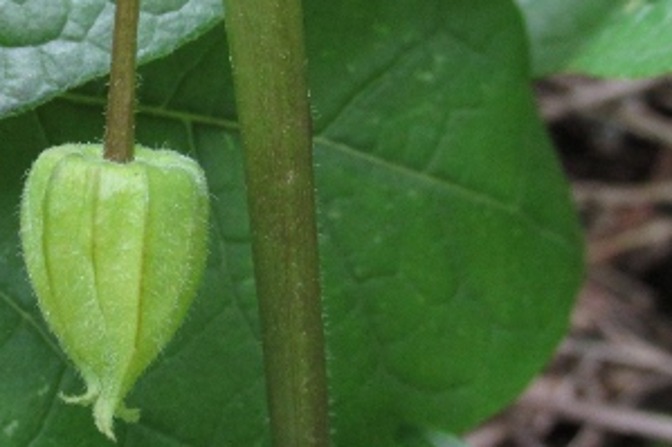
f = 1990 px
Depth reading at the green lantern husk near (x=113, y=261)? Answer in a sentence. Its depth is about 16 centimeters.
Estimate the distance from the camera to the spot at pixel (x=601, y=187). Tell me briefly. Around 31 centimeters.
Estimate depth: the spot at pixel (x=421, y=1). Answer in a sentence. The spot at pixel (x=421, y=1) sits about 21 centimeters away.
So how far away from us is the spot at pixel (x=153, y=12) in this picture? Tell me briefly. Approximately 18 centimeters.
What's the depth of the spot at pixel (x=342, y=299) in this frame? Tell me briefly. Looks like 20 centimeters.
Distance of the spot at pixel (x=601, y=187) relative to the green lantern husk near (x=113, y=261)? Answer in a sentence. My estimate is 17 centimeters.
The spot at pixel (x=342, y=299) from the spot at pixel (x=153, y=12), distance? Tell me briefly. Just about 4 centimeters.
